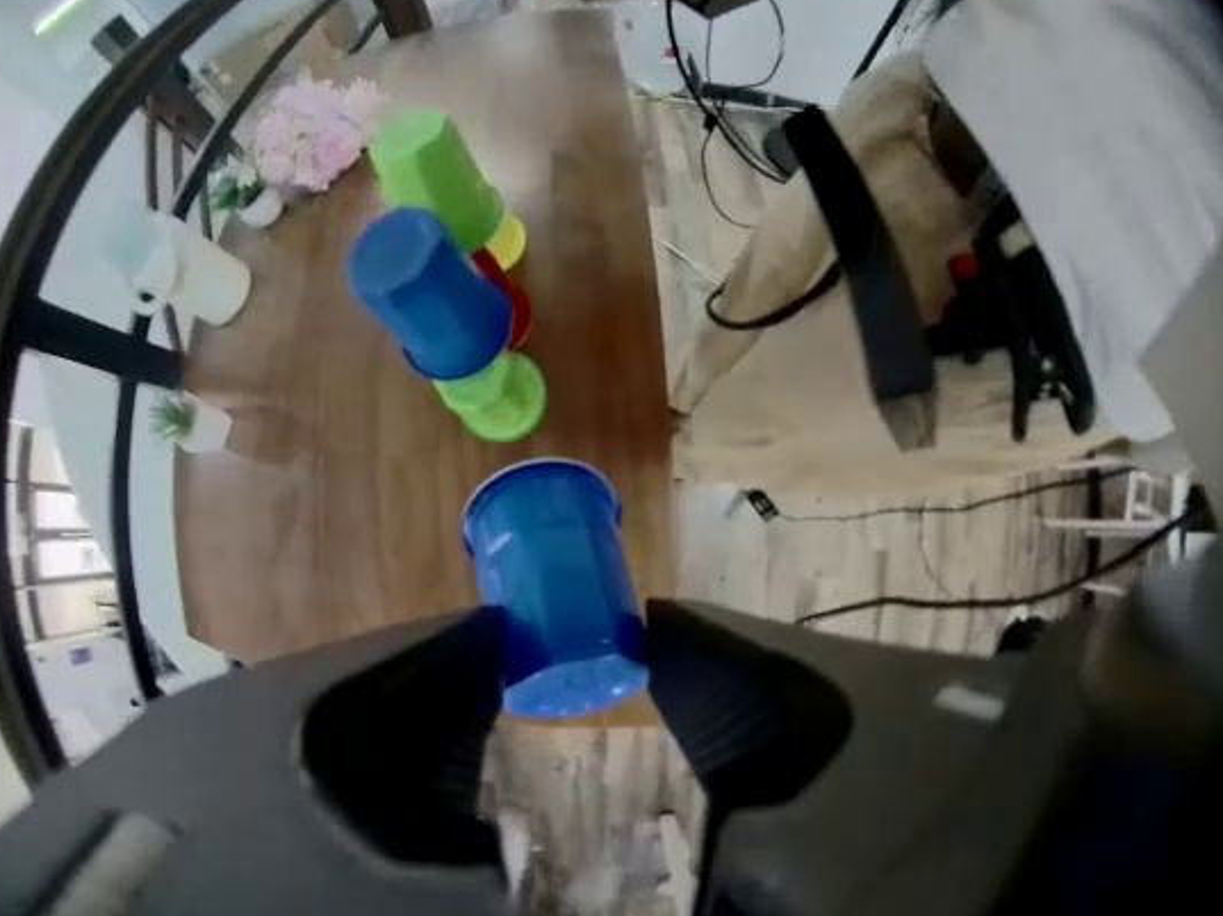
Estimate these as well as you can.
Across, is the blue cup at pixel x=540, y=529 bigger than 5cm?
No

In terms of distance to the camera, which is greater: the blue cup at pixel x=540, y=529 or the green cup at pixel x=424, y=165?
The green cup

